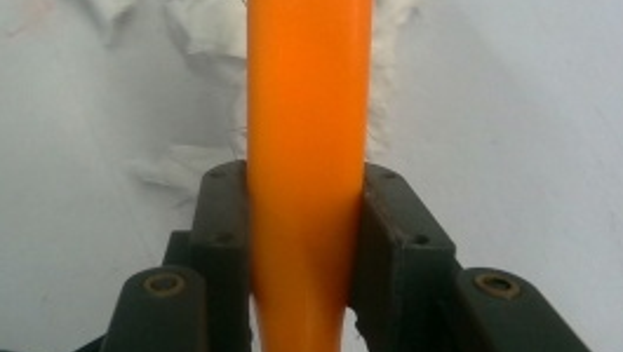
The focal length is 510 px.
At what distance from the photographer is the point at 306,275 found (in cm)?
9.4

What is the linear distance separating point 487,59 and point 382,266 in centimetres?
17.9

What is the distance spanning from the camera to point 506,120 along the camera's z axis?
9.07 inches

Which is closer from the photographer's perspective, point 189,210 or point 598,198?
point 189,210

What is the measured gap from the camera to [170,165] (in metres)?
0.208

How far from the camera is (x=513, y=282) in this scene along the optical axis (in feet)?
0.250

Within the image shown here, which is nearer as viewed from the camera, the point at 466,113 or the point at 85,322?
the point at 85,322

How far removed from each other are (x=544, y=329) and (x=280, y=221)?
4.4cm

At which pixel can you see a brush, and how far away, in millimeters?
[309, 71], 87 millimeters

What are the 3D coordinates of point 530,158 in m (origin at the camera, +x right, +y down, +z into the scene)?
(0.091, -0.007, 0.228)

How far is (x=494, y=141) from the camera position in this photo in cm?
22.7

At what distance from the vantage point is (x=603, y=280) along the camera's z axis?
0.718ft

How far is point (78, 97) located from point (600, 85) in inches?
8.98

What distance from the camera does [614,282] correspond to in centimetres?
21.9

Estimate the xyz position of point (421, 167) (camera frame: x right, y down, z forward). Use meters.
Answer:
(0.045, -0.003, 0.221)

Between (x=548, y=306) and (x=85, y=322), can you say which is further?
(x=85, y=322)

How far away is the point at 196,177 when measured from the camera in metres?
0.208

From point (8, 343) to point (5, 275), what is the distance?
0.026m
